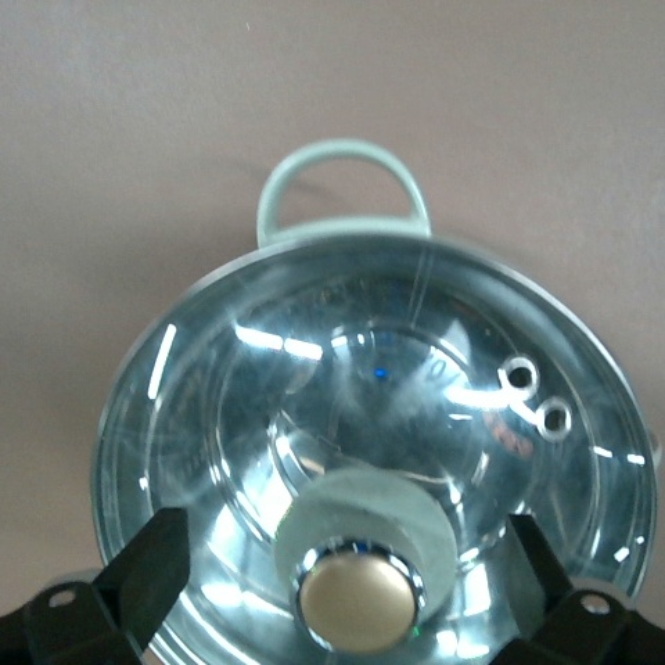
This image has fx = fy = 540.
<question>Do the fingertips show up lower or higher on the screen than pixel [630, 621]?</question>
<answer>higher</answer>
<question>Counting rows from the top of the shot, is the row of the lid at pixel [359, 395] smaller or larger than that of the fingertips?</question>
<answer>smaller</answer>
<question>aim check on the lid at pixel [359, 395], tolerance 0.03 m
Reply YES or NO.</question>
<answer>YES</answer>
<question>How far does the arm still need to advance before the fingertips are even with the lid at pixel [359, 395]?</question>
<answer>0.13 m</answer>
